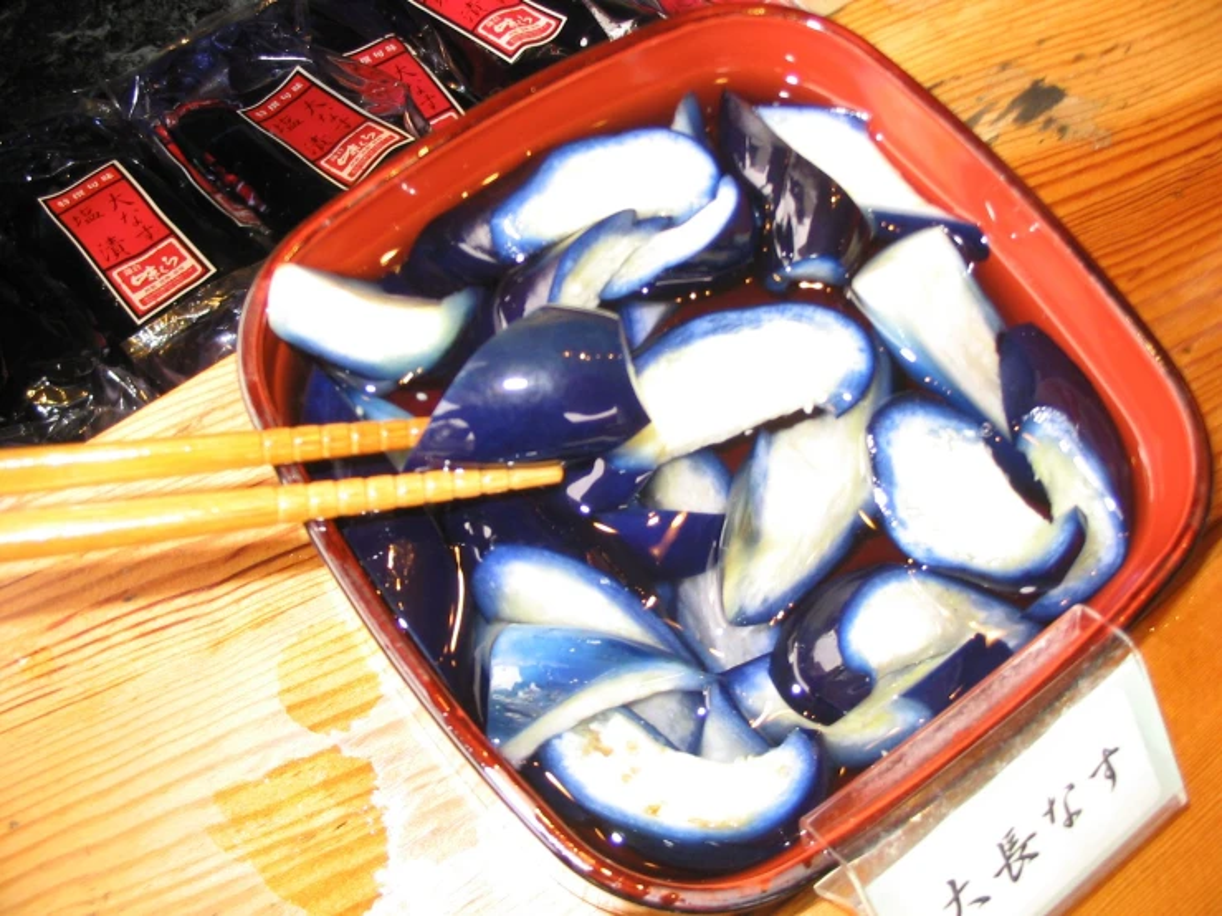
Which one is closer to the lens, the pickled eggplant slice seen at (682,784) or the surface at (528,255), in this image? Answer: pickled eggplant slice seen at (682,784)
Find the depth of the surface at (27,414). (in centimetres) Leave out the unit. Answer: 40.8
Not the pixel distance, the real one: how far is the pickled eggplant slice seen at (682,784) from the surface at (528,255), in centimetres? Leave out the unit. Answer: 11.8
How far is it from the surface at (974,605) over to the surface at (488,126), in centimetres? Leave out the unit. Answer: 14.2
In this picture, how far from the camera is the surface at (488,126), in centimetres? Leave out the unit. Answer: 31.5
